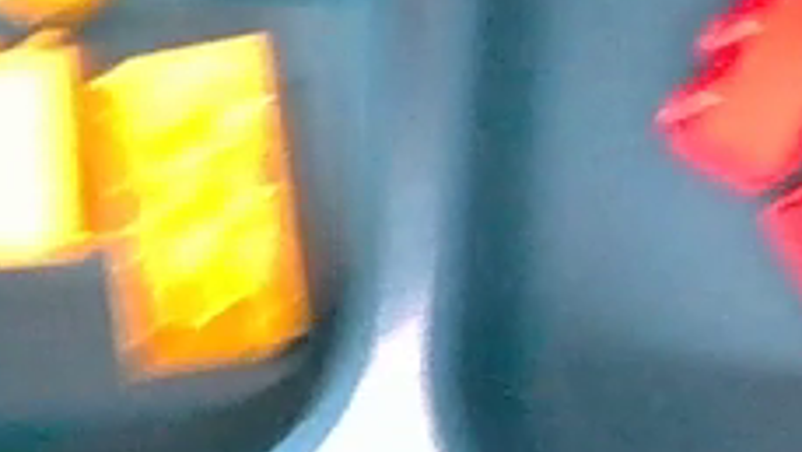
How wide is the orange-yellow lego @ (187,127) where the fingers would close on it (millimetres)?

42

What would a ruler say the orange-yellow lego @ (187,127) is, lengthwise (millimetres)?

66

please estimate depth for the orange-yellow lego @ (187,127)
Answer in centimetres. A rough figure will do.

29

